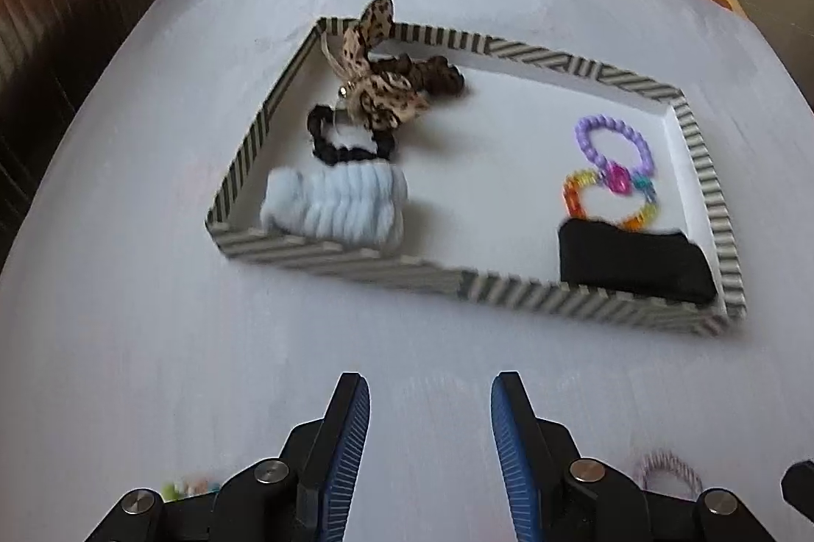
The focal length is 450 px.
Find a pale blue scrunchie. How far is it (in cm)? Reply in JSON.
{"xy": [351, 205], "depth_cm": 24.4}
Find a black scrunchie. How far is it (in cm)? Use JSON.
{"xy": [327, 152], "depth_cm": 29.3}
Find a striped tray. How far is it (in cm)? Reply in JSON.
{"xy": [327, 258], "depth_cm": 24.1}
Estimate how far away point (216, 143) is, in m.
0.305
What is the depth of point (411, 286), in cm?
25.4
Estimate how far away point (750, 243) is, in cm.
31.4
